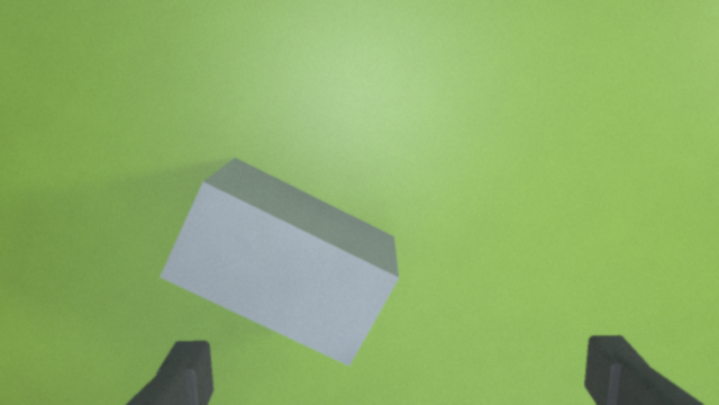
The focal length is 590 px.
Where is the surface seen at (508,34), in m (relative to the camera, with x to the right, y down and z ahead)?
(0.053, -0.059, 0.208)

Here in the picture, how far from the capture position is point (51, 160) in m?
0.223

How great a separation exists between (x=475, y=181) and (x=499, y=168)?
10mm

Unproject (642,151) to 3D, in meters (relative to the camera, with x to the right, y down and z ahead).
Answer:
(0.104, -0.019, 0.217)

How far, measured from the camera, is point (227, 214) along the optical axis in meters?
0.181

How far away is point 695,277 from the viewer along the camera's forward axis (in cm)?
22.9

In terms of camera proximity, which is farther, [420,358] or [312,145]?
[420,358]

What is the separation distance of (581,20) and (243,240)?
0.456 feet

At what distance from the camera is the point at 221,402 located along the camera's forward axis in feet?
0.809

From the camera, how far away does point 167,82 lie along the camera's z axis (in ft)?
0.704

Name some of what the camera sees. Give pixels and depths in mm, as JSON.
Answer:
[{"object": "block", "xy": [284, 260], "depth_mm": 185}]

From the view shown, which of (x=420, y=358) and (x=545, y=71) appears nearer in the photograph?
(x=545, y=71)

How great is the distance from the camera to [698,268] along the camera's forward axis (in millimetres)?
228

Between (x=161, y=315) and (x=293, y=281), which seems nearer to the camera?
(x=293, y=281)

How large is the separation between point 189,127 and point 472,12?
0.111m

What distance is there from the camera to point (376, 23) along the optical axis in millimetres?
208

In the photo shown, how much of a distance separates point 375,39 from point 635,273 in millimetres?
134

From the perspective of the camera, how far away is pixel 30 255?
23.2cm
